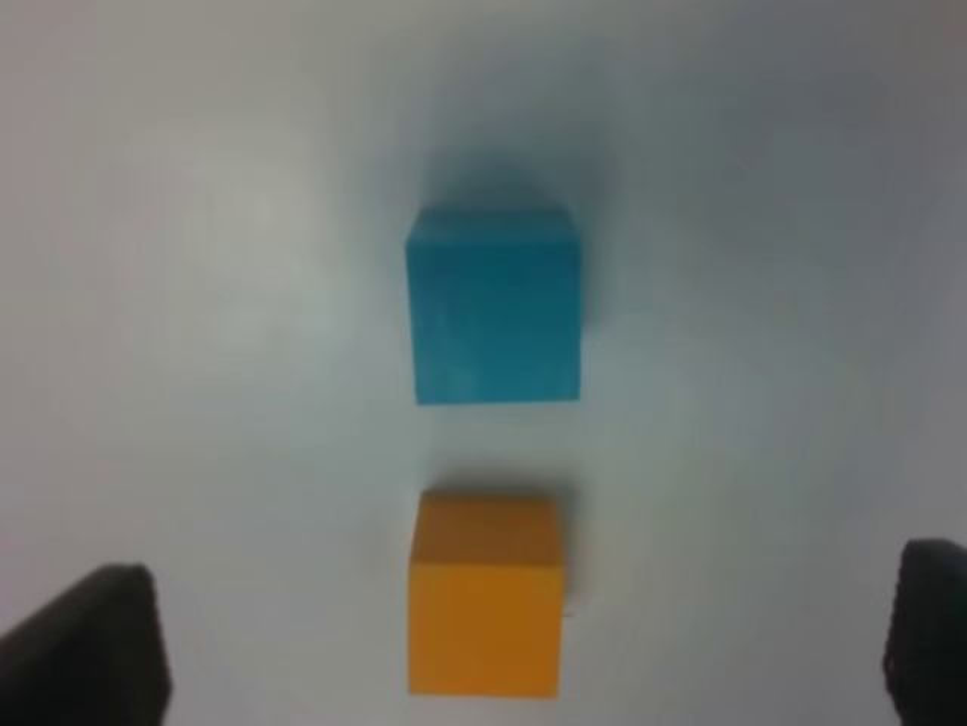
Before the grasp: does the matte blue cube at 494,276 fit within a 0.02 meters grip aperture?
No

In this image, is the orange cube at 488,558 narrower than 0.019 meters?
No

